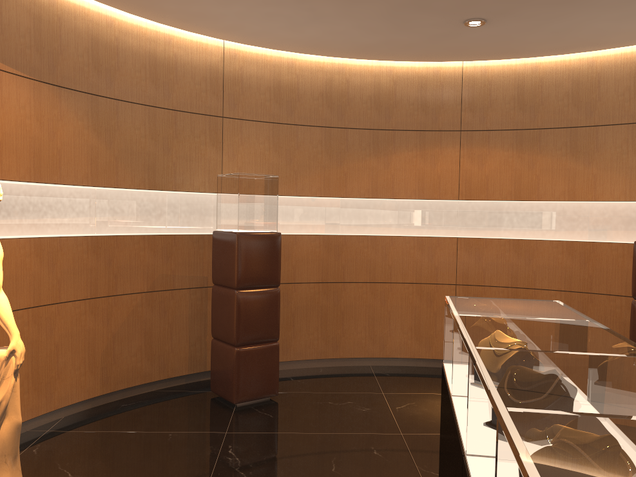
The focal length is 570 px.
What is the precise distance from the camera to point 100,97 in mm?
4700

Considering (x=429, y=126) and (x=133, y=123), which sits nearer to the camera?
(x=133, y=123)

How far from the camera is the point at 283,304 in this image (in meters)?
6.02

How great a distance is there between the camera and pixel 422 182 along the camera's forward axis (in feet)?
20.4

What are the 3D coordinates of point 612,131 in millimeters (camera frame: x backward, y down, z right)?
(-5574, -1048, 2877)

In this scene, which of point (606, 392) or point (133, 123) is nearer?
point (606, 392)

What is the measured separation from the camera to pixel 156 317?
5233 mm

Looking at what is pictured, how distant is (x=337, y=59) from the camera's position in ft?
20.0

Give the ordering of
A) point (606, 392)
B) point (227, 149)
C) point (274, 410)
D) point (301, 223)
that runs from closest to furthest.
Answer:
point (606, 392), point (274, 410), point (227, 149), point (301, 223)

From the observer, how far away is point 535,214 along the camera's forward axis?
5.96 metres

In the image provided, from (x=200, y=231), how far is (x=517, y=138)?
341 centimetres

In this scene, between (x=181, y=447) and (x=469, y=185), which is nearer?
(x=181, y=447)

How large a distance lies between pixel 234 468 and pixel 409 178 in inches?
143

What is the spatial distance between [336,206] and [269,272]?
1.48 meters

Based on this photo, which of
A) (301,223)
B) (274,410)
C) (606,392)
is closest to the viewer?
(606,392)

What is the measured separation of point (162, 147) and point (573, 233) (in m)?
4.12

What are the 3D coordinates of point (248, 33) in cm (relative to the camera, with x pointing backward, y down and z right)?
(-526, -188, -64)

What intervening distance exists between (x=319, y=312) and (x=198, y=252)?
1493 millimetres

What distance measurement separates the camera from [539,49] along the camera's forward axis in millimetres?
5561

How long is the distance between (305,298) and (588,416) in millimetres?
4906

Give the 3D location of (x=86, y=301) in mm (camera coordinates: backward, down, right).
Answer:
(-4661, 512, -1890)

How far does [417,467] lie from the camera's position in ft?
12.4

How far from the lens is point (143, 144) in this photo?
16.6ft
